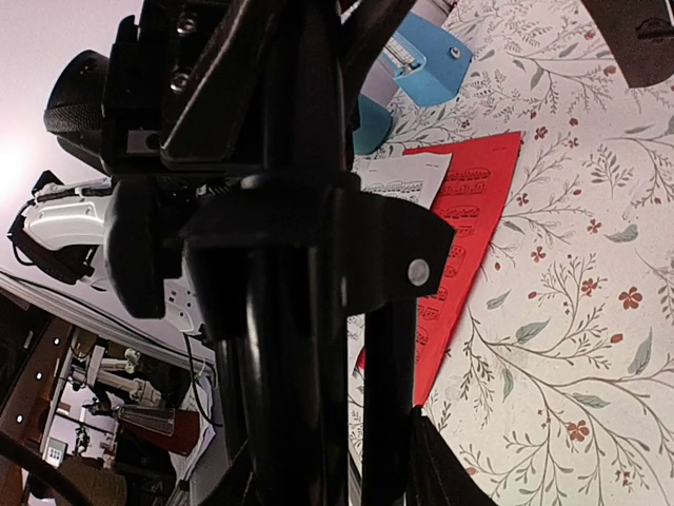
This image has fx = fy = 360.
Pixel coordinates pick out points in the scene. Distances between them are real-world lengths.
**If I drew a straight line from the spot at (431, 381) to the spot at (367, 231), how long would it be?**
Around 277 mm.

**Which is farther from the spot the photo was taken from, the spot at (138, 462) or the spot at (431, 381)?**
The spot at (138, 462).

**Need depth of the spot at (73, 303) from the camera.**
Around 653 mm.

**The spot at (156, 138) is how far from the spot at (73, 303)?**
Around 785 mm.

**Please identify which of the spot at (94, 425) and the spot at (213, 385) is nearest the camera.**
The spot at (213, 385).

